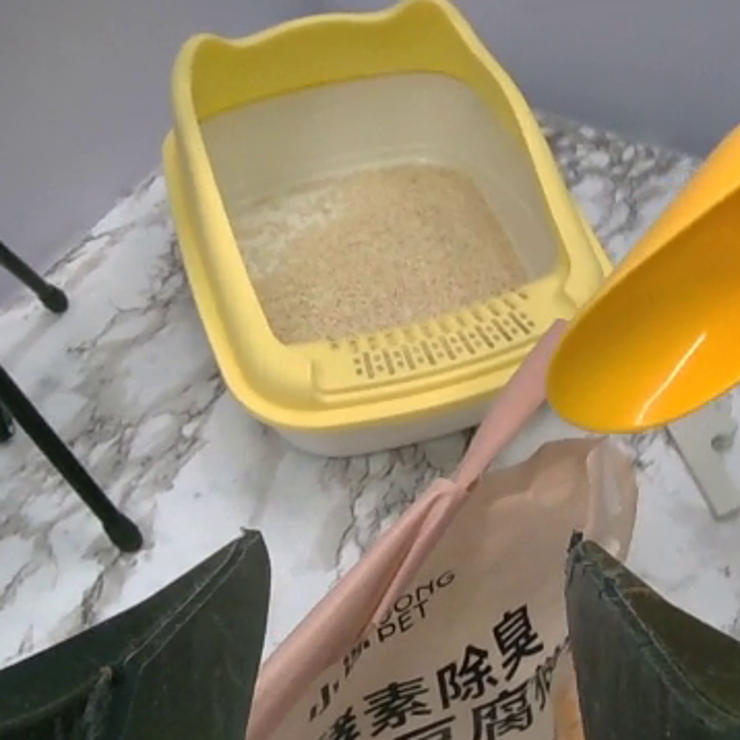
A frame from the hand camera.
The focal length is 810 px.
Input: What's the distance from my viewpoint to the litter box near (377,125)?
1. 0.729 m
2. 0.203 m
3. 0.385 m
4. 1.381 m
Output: 1. 0.729 m
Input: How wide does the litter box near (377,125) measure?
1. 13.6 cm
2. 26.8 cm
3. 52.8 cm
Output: 2. 26.8 cm
